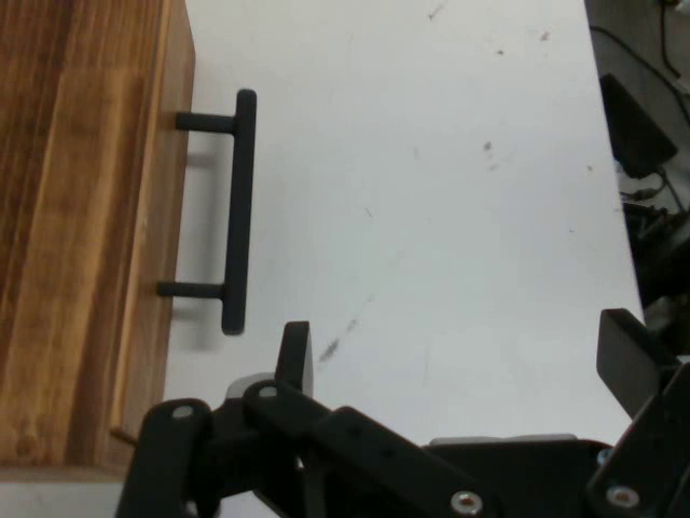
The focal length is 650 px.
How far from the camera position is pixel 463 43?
0.586 metres

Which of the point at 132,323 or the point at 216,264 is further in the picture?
the point at 216,264

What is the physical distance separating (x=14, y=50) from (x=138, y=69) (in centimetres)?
7.2

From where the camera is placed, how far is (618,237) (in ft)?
1.711

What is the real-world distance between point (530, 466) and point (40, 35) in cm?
38.9

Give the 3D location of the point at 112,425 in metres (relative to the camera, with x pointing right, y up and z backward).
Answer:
(-0.114, -0.082, -0.321)

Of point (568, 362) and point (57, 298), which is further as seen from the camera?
point (568, 362)

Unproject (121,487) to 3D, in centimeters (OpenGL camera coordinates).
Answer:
(-14.3, -14.6, -42.0)

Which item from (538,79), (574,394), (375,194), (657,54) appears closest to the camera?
(574,394)

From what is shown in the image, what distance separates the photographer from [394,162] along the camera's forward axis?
53.4 centimetres

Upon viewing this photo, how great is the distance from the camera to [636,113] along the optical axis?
120.5cm

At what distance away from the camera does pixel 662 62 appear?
130.9cm

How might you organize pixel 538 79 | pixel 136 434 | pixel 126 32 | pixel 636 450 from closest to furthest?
pixel 636 450 → pixel 136 434 → pixel 126 32 → pixel 538 79

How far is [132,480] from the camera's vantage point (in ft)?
0.351

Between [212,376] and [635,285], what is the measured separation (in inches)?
12.84

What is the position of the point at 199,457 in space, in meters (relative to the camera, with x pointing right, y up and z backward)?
(-0.027, -0.037, -0.123)

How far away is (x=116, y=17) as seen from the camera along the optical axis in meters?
0.400

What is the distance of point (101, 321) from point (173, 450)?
234 millimetres

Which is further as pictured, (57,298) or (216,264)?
(216,264)

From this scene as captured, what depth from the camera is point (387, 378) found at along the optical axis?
466 millimetres

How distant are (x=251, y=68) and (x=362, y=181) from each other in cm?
14.1

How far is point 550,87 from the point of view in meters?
0.574

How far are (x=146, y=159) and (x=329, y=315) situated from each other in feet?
0.582
